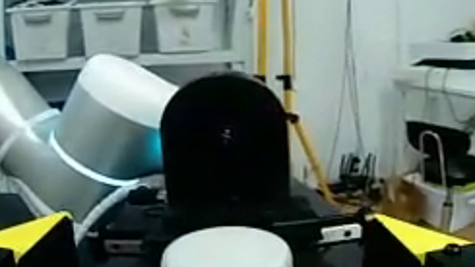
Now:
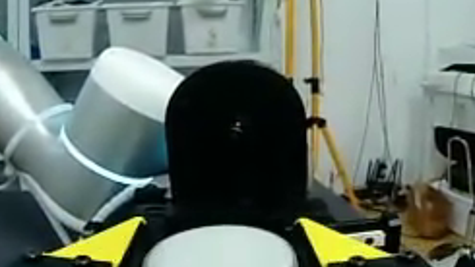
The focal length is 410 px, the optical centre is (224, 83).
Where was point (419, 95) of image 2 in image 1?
[391, 90]
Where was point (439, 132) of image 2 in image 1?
[411, 126]
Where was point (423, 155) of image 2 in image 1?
[396, 149]
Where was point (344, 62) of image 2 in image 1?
[315, 58]
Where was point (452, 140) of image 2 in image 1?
[424, 134]
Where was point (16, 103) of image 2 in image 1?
[5, 110]
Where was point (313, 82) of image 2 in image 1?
[285, 78]
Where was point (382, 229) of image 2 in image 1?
[359, 222]
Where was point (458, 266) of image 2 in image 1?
hidden
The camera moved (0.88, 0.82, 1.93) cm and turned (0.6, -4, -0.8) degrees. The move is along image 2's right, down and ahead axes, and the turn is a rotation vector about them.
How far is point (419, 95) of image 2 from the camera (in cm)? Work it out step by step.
Match in image 1: (391, 90)
Lens distortion: too large to triangulate
Depth by eye ≈ 244.1 cm
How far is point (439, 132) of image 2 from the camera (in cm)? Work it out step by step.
Match in image 1: (411, 126)
Lens distortion: too large to triangulate
Depth by eye ≈ 147.6 cm
